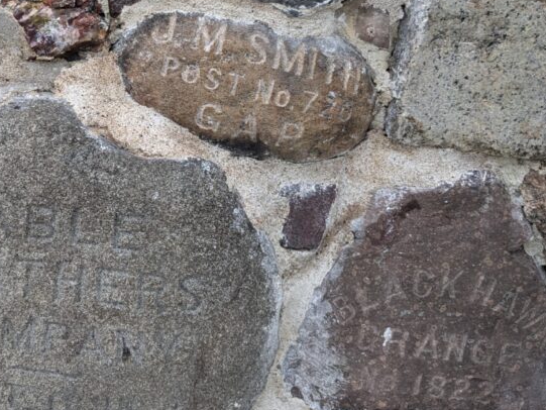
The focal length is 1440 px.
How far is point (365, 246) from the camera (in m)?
1.455
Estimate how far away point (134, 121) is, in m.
1.438
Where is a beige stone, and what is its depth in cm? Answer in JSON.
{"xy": [249, 84], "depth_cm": 141.8}
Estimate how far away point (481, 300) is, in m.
1.447
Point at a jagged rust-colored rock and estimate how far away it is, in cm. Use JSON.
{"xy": [58, 14], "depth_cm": 143.3}
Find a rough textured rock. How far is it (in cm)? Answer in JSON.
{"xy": [435, 317], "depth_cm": 145.3}
